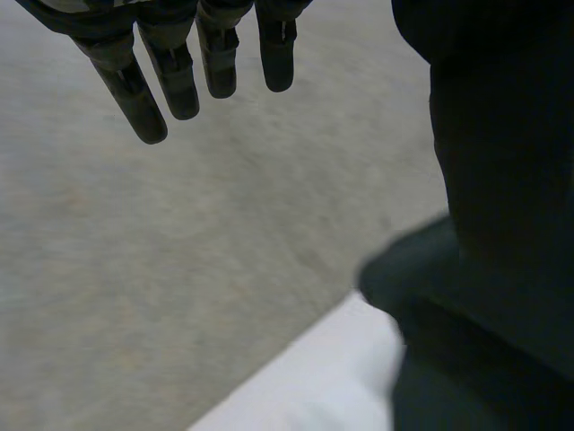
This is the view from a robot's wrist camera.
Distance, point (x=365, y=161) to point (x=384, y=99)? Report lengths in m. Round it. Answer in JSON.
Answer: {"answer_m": 0.15}
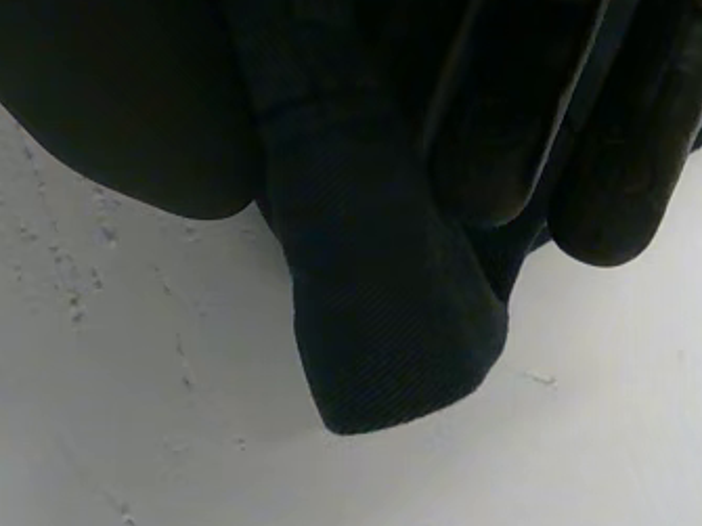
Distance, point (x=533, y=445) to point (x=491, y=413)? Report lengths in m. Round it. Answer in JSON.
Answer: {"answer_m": 0.01}
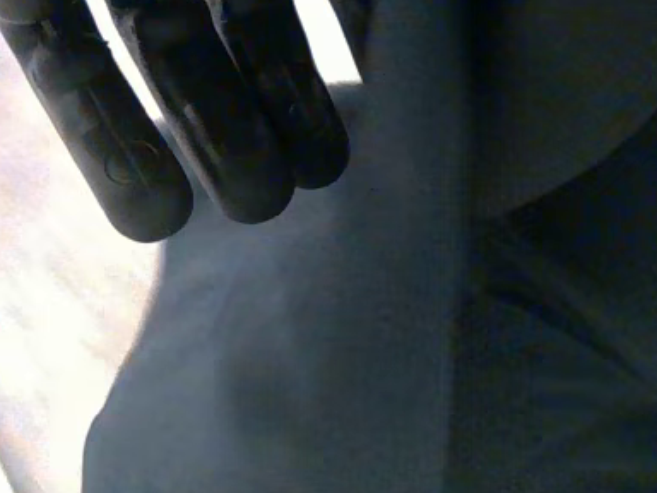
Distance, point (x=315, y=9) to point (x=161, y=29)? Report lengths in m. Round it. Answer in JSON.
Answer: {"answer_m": 0.72}
